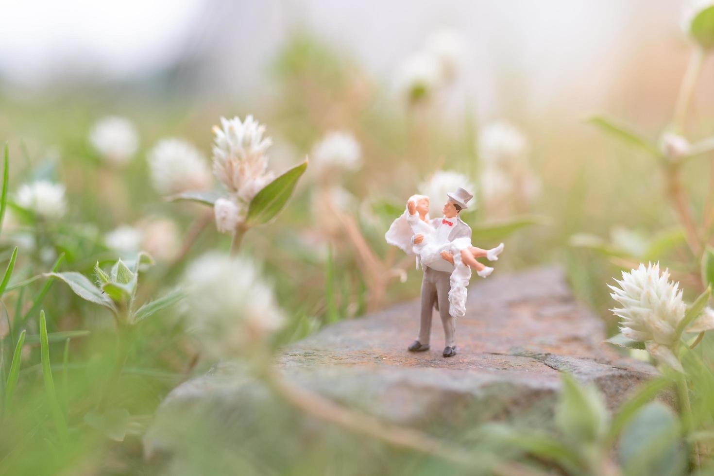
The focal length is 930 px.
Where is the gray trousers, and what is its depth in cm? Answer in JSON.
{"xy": [440, 296], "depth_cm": 11.6}
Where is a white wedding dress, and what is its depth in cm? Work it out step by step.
Position in the image: (434, 254)
Endpoints: (401, 215), (466, 313)
Apparent span = √((466 − 401)² + (313 − 215)²) = 118 px
Physical span ≈ 1.4 cm
Distance from the camera = focal length × physical span ÷ apparent span = 930 × 1.4 ÷ 118 = 11.0 cm
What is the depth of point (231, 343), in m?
0.089
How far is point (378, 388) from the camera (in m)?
0.097
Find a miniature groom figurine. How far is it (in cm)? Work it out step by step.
Position in the image: (442, 278)
Endpoints: (428, 349), (459, 187)
Apparent span = √((459 − 428)² + (349 − 187)²) = 165 px
Physical span ≈ 2.1 cm
Distance from the camera = focal length × physical span ÷ apparent span = 930 × 2.1 ÷ 165 = 11.8 cm
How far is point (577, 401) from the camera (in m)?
0.088
